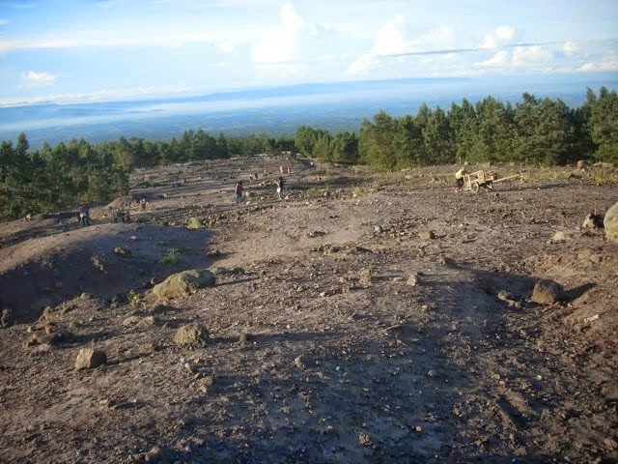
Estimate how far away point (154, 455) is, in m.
5.04
